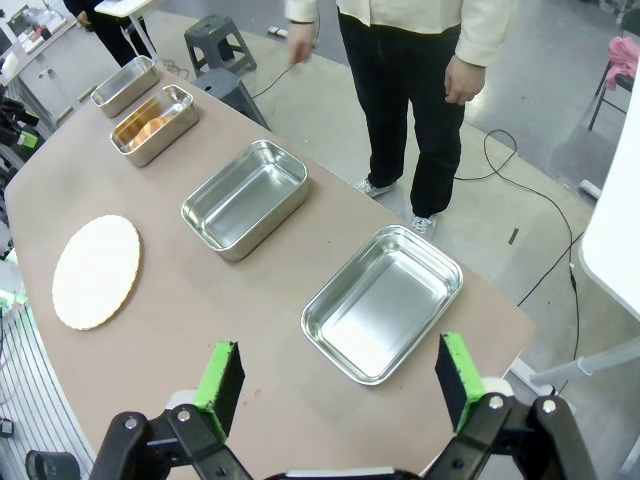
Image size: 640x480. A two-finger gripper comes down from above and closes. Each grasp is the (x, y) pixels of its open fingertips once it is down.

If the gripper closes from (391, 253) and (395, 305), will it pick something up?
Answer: No

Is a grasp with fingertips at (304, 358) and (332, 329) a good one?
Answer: Yes

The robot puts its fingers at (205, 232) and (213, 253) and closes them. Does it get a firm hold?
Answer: No

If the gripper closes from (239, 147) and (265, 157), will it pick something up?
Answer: No

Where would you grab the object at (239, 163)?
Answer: [[200, 253], [218, 232]]

